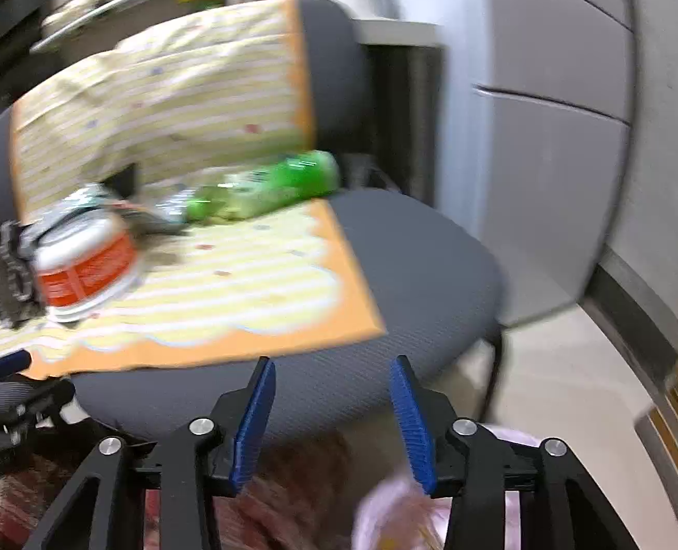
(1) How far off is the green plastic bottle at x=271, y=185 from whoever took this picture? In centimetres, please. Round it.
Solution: Depth: 41 cm.
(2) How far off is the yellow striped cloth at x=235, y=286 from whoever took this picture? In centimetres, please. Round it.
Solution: Depth: 28 cm.
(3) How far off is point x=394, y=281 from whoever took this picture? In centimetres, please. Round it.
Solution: Depth: 26 cm.
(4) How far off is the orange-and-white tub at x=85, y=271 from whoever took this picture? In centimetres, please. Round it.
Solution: Depth: 24 cm.
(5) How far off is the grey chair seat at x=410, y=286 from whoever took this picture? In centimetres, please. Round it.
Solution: Depth: 26 cm.
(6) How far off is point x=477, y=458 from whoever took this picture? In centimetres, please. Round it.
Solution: Depth: 6 cm.
